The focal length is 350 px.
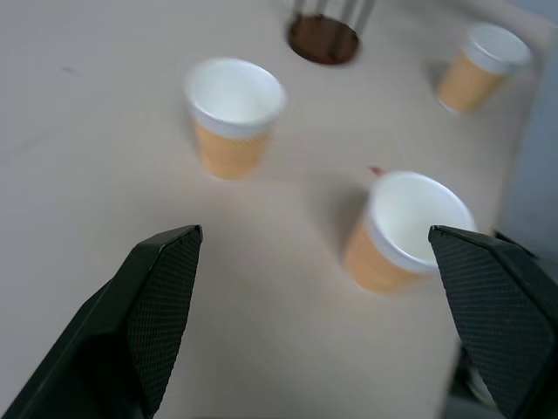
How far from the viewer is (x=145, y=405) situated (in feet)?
0.22

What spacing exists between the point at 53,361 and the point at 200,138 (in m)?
0.23

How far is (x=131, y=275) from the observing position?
6.8cm

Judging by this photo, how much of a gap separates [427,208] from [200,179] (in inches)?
7.73

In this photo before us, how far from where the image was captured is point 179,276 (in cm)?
8.4

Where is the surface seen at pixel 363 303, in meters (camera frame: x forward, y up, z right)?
(0.287, -0.077, 0.071)

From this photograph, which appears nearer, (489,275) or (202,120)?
(489,275)

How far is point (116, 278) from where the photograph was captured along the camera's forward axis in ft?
0.22

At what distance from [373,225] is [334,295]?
0.277ft

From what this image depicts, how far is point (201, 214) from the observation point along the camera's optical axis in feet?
1.00

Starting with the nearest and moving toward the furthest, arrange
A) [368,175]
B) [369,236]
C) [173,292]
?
1. [173,292]
2. [369,236]
3. [368,175]

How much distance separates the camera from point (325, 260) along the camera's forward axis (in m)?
0.30

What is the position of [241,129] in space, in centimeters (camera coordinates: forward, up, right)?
(25.4, 6.0, -2.8)

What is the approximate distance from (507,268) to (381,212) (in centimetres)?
18.2

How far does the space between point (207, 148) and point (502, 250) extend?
236 millimetres

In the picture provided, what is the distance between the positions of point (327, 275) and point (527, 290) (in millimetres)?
231

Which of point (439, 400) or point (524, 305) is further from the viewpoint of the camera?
point (439, 400)

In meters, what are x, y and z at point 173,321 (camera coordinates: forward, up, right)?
(0.080, -0.026, -0.024)

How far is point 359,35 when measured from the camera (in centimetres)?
48.0

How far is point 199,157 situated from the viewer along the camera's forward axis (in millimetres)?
331

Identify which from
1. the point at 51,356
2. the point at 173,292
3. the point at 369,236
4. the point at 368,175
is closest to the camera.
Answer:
the point at 51,356

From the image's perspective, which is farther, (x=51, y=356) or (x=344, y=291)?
(x=344, y=291)

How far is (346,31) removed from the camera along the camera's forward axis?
0.47 meters
